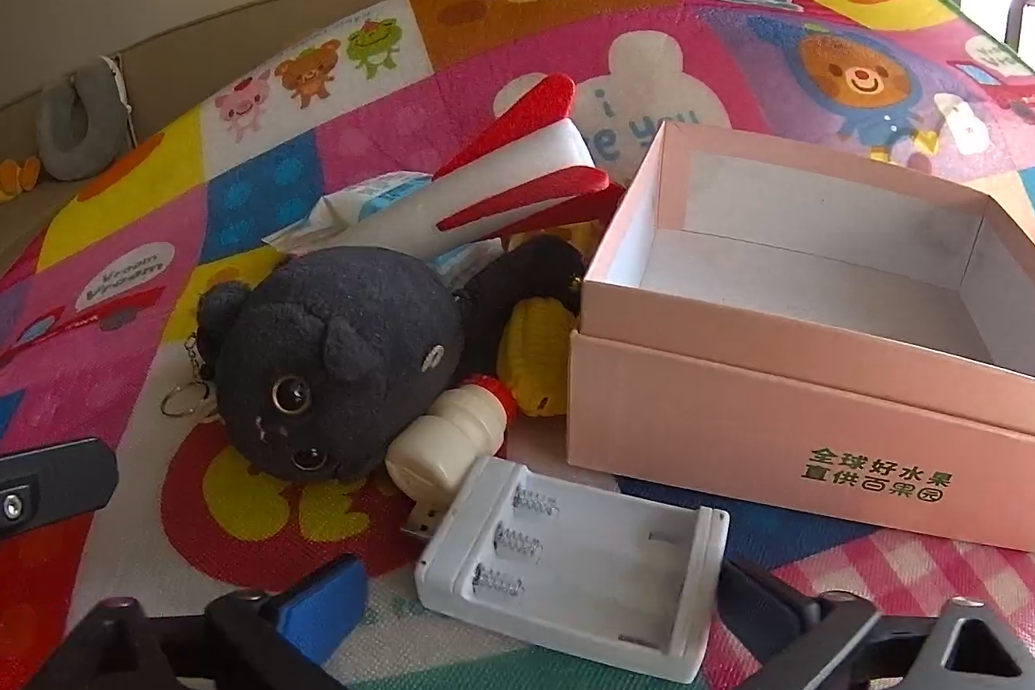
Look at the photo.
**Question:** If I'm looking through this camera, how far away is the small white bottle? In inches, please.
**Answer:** 6.8

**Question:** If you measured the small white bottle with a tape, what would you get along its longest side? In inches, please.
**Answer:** 1.9

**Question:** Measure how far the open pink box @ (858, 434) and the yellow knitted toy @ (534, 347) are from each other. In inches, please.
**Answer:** 4.2

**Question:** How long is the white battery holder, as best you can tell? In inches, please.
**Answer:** 2.9

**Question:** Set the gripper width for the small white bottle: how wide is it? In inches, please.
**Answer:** 0.8

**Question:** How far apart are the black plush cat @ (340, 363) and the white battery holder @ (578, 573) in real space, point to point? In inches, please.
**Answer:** 3.3

